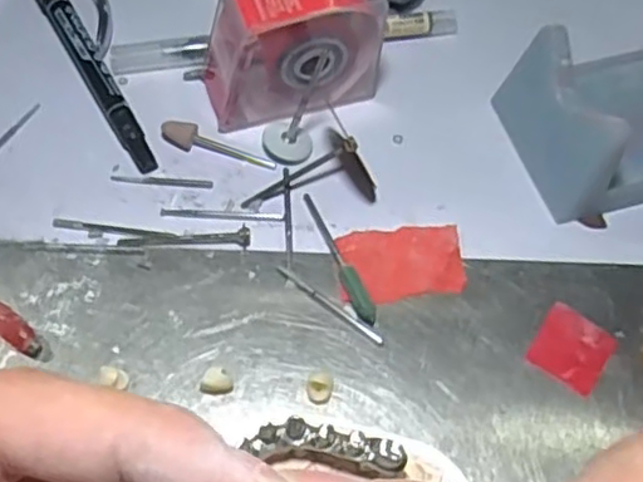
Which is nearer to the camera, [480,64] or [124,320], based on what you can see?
[124,320]

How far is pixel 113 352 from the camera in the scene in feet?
0.803

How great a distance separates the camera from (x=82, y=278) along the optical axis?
0.848 feet

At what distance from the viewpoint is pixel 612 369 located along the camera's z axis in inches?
9.94

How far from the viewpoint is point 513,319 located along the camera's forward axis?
0.259m

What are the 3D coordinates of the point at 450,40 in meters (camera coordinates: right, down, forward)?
(0.054, -0.084, 0.322)

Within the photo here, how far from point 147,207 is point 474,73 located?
144 millimetres

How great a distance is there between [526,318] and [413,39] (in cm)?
12.9

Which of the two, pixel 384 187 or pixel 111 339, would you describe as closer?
pixel 111 339

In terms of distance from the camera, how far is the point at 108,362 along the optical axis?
24.2 cm

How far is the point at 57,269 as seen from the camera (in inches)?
10.19

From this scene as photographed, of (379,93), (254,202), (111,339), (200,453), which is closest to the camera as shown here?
(200,453)

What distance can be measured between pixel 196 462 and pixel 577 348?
0.173m

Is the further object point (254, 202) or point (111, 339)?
point (254, 202)

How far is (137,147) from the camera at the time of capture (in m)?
0.284

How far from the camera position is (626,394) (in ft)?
0.815

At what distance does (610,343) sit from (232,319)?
0.404ft

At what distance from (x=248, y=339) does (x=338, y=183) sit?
0.070 m

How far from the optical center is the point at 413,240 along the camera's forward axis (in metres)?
0.270

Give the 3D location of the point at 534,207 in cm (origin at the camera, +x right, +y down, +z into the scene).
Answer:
(7.7, -1.2, 28.3)

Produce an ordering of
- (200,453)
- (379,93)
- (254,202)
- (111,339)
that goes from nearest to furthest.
1. (200,453)
2. (111,339)
3. (254,202)
4. (379,93)

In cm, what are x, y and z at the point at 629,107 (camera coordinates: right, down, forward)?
(11.6, -5.1, 29.5)

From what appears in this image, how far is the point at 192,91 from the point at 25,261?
0.311 feet
